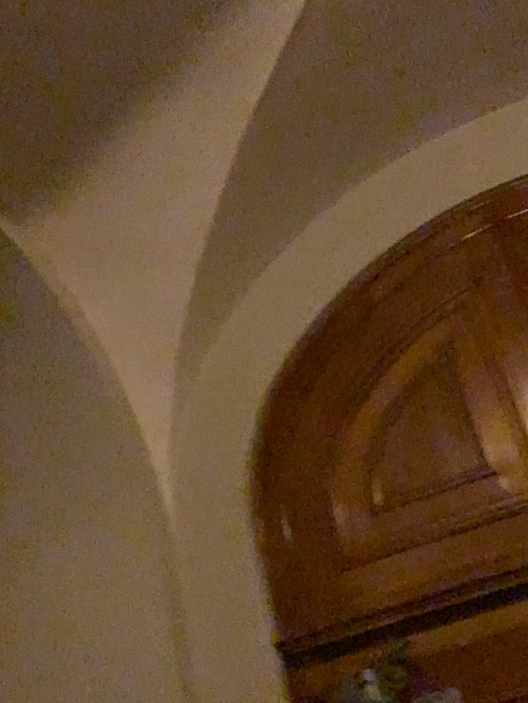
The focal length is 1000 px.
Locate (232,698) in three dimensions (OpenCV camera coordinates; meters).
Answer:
(-0.12, 1.30, 3.72)

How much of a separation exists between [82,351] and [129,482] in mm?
569

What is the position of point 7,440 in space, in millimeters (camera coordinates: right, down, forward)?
(-1059, 369, 4097)

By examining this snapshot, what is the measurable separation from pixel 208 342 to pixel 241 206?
0.62 m

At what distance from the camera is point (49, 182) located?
3873mm

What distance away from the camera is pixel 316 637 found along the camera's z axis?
12.2ft

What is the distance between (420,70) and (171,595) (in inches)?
90.0

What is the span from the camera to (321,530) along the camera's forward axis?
3.90 metres

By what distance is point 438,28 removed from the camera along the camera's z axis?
3.79m

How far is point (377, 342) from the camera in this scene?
4141 mm

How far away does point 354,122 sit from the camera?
414cm

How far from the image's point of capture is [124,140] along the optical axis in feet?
12.5

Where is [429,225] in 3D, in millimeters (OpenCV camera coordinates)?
(696, -532, 4220)

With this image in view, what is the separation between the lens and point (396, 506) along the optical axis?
3.83 metres

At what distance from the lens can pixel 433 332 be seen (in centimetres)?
406

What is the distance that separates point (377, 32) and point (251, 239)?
105 centimetres
